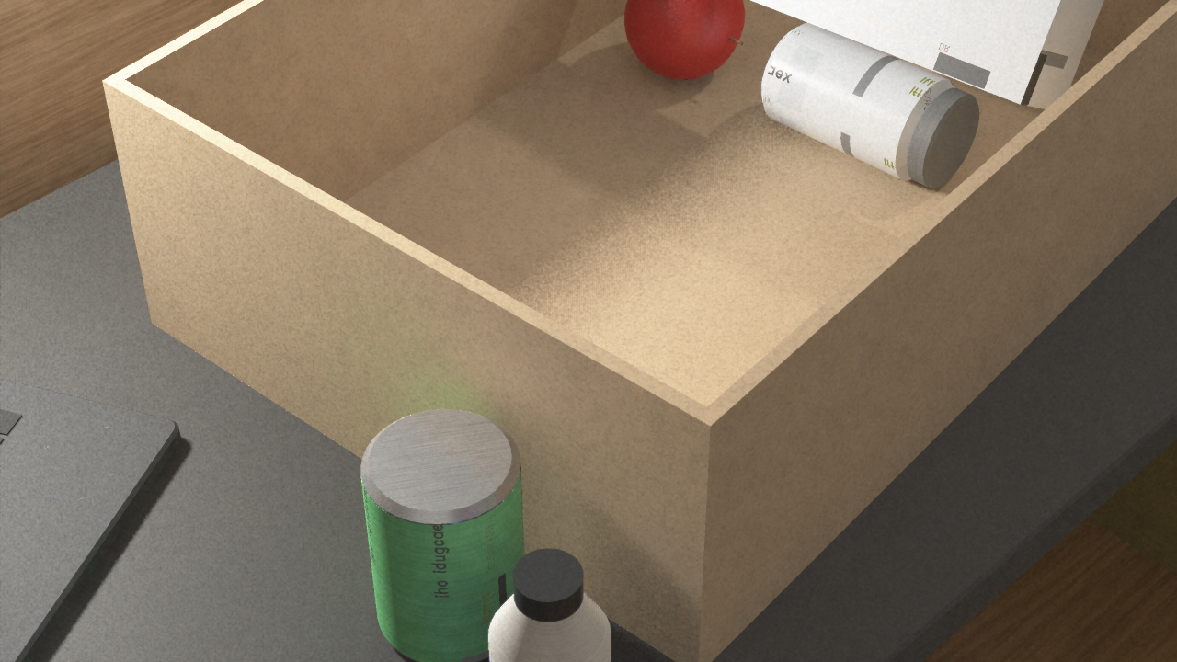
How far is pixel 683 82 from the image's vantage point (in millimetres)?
1327

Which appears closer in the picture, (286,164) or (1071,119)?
(1071,119)

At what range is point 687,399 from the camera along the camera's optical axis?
861 millimetres

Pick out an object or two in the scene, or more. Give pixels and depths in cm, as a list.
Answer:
- jar (870,105): 121.2 cm

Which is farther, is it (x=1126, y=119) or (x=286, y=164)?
(x=286, y=164)

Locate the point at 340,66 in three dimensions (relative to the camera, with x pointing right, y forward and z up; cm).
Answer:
(-14.6, 117.4, 15.6)

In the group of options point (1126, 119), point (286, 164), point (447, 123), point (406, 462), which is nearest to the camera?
point (406, 462)

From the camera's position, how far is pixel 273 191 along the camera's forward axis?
3.233 feet

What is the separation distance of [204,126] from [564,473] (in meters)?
0.259

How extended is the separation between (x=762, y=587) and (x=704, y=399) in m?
0.152

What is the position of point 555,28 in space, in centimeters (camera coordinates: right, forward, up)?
(-2.2, 133.0, 20.2)

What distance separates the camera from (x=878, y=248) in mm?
1197

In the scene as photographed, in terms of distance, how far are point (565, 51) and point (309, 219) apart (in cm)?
41.6

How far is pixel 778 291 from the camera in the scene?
1168mm

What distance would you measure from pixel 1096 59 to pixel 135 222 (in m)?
0.653

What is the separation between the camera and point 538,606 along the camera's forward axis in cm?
83.3

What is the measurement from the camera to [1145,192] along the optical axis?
118.4cm

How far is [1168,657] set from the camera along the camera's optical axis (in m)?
1.731
